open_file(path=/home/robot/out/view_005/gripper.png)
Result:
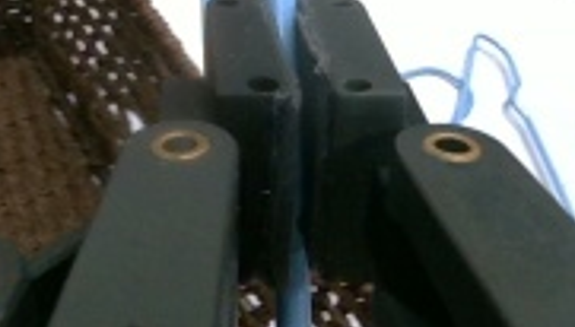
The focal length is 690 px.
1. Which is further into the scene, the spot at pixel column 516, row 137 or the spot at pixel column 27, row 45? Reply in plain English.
Between the spot at pixel column 27, row 45 and the spot at pixel column 516, row 137, the one that lies farther from the camera is the spot at pixel column 516, row 137.
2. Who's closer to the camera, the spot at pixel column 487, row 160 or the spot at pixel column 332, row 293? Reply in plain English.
Comparing the spot at pixel column 487, row 160 and the spot at pixel column 332, row 293, the smaller distance from the camera belongs to the spot at pixel column 487, row 160.
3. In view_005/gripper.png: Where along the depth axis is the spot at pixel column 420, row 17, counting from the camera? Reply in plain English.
The z-distance from the camera to the spot at pixel column 420, row 17 is 56.9 centimetres.
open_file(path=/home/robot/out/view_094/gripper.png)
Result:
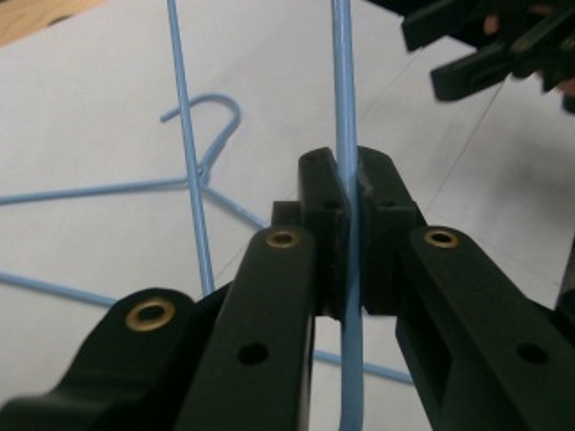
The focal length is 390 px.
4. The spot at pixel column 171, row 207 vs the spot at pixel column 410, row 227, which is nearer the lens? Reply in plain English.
Of the spot at pixel column 171, row 207 and the spot at pixel column 410, row 227, nearest the camera position is the spot at pixel column 410, row 227.
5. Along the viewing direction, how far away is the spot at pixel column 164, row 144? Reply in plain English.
The range from the camera to the spot at pixel column 164, row 144 is 31.6 centimetres.
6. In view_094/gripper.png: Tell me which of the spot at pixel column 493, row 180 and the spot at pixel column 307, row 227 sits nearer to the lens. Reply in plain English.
Of the spot at pixel column 493, row 180 and the spot at pixel column 307, row 227, the shallower in depth is the spot at pixel column 307, row 227.
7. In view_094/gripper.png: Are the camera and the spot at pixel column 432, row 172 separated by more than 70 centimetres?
No
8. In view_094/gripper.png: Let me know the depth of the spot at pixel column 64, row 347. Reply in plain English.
Measured from the camera, the spot at pixel column 64, row 347 is 22.5 centimetres away.
